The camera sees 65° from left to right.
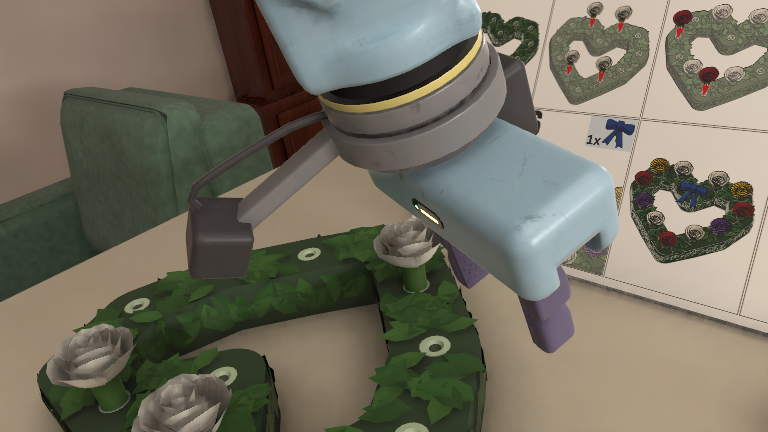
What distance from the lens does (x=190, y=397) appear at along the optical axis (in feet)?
1.039

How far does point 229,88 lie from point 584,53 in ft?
8.363

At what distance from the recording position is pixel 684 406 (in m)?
0.381

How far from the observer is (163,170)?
1.166 m

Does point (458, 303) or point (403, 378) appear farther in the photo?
point (458, 303)

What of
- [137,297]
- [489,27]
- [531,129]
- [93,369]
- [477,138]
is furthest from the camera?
[489,27]

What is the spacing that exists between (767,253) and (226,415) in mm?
382

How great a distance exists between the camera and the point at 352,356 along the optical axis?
0.475m

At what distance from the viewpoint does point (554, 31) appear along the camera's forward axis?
542 mm

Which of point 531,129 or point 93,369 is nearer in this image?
point 531,129

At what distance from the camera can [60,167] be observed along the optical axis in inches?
93.94

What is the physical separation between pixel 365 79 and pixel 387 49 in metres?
0.013

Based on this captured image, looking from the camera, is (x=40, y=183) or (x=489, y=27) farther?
(x=40, y=183)

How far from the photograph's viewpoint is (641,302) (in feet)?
1.569

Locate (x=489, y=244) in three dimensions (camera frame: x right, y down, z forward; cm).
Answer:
(3.3, 0.9, 19.0)

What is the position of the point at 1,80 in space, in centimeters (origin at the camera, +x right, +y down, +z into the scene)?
(-138.3, -49.0, 218.0)

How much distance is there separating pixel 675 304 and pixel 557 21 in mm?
264

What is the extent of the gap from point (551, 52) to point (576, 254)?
183mm

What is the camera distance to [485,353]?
45.4 cm

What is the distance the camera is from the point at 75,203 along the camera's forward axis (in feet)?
5.137

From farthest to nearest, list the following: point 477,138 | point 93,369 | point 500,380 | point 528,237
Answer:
1. point 500,380
2. point 93,369
3. point 477,138
4. point 528,237

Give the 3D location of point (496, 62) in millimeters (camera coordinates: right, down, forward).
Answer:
(40, -54, 213)
